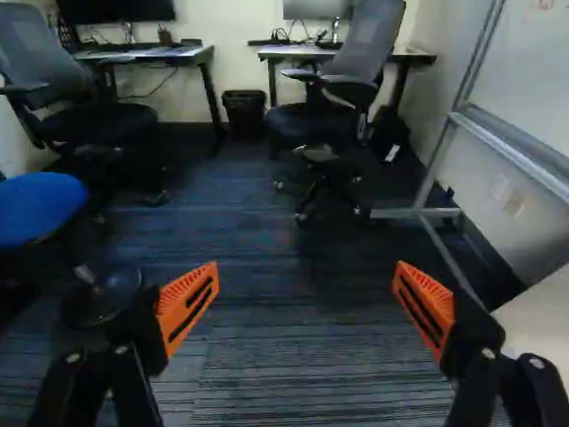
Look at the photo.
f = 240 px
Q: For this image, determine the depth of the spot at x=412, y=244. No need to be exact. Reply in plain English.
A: Seen from the camera, the spot at x=412, y=244 lies at a depth of 127 cm.
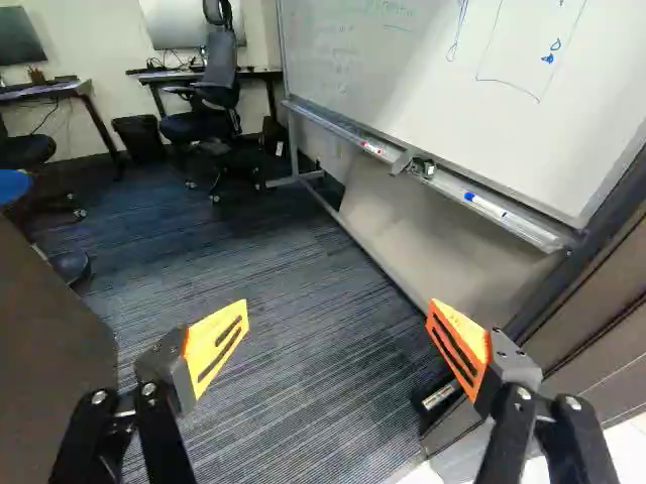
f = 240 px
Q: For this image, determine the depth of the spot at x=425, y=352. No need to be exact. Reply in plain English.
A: Seen from the camera, the spot at x=425, y=352 lies at a depth of 106 cm.
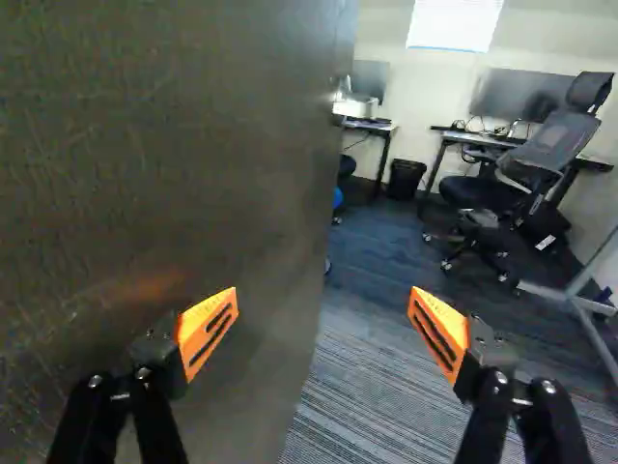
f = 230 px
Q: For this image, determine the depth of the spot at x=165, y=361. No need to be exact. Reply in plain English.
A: Seen from the camera, the spot at x=165, y=361 lies at a depth of 11 cm.
